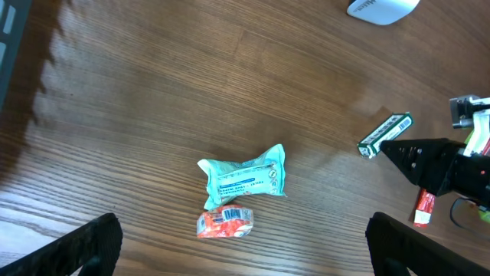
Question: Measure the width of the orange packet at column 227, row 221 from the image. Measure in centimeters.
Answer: 4.0

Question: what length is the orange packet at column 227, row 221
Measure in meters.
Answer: 0.074

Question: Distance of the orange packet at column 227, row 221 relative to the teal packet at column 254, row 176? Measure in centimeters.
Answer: 7.0

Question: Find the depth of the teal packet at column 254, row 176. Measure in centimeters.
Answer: 33.6

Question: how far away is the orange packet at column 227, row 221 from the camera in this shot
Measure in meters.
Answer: 0.330

